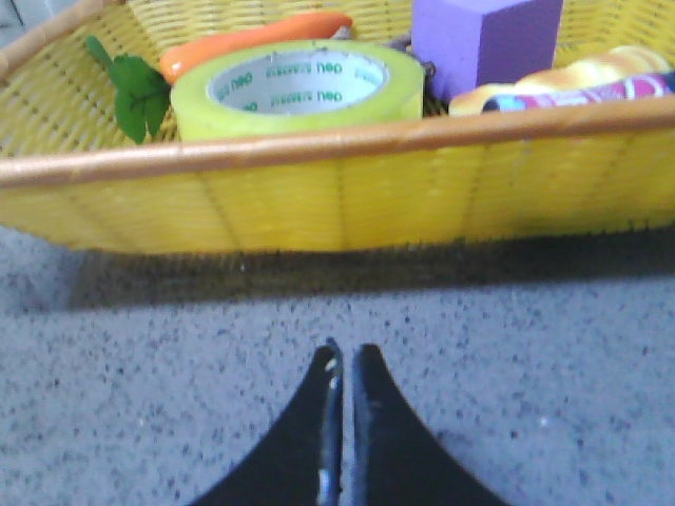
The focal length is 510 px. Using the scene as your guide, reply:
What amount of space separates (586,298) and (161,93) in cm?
26.2

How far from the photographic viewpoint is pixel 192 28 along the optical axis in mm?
392

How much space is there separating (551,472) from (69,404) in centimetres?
15.1

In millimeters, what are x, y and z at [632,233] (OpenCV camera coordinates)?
(123, -4, 220)

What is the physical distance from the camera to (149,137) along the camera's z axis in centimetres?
31.1

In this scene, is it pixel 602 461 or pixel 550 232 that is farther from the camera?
pixel 550 232

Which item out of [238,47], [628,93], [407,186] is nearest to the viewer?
[407,186]

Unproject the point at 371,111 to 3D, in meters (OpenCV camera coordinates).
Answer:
(0.012, -0.052, 0.206)

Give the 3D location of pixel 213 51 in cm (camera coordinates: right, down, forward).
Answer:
(-7.9, -11.8, 32.0)

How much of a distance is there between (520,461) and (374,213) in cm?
9.1

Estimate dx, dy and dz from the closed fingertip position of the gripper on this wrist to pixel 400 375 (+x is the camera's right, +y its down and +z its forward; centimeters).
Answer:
(1.9, 1.3, 5.5)

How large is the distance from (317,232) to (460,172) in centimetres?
6.1

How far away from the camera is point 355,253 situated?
0.222 meters

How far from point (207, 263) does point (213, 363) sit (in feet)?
0.184

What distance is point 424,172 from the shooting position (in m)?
0.165

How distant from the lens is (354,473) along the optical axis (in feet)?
0.303

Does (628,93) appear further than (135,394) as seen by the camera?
Yes

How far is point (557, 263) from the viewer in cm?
20.9

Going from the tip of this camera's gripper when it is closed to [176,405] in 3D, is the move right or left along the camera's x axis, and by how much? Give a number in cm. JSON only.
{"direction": "left", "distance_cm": 5.4}

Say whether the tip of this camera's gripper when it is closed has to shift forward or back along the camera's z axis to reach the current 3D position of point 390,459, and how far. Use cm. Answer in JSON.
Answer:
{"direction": "back", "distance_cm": 4.6}

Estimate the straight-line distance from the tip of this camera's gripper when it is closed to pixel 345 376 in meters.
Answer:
0.017

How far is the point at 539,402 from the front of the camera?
0.528ft

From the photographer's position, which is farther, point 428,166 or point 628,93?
point 628,93

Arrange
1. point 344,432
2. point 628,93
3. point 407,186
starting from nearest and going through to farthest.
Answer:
point 344,432 < point 407,186 < point 628,93

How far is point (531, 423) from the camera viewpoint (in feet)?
0.510

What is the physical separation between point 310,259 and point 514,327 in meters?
0.086

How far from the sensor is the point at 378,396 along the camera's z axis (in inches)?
3.49
